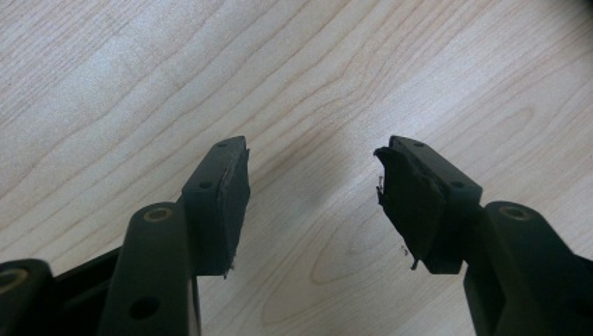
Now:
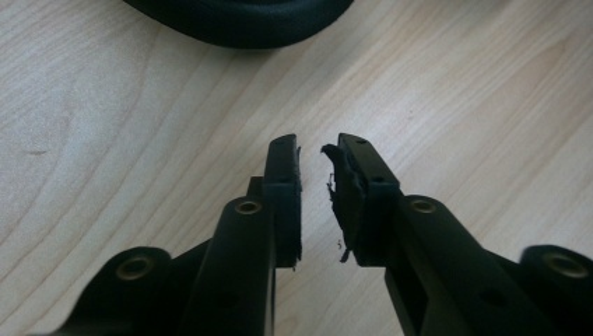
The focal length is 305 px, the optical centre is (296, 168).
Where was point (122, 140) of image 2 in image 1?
out of view
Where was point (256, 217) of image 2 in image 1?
on the gripper
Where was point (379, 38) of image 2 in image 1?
out of view
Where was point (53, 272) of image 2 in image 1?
[329, 25]
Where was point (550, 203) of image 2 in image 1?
out of view
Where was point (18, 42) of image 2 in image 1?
out of view
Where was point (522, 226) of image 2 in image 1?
out of view
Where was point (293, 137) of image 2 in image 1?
on the gripper
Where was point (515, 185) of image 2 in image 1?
out of view
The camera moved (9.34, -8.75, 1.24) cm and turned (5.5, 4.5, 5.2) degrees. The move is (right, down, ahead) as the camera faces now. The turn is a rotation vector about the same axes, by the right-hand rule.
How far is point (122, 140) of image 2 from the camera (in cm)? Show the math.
In image 1: out of view, so can't triangulate
Depth by eye ≈ 12.0 cm
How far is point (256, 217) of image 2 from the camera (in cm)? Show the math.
In image 1: it moves with the camera, so can't triangulate
Depth by eye ≈ 7.2 cm
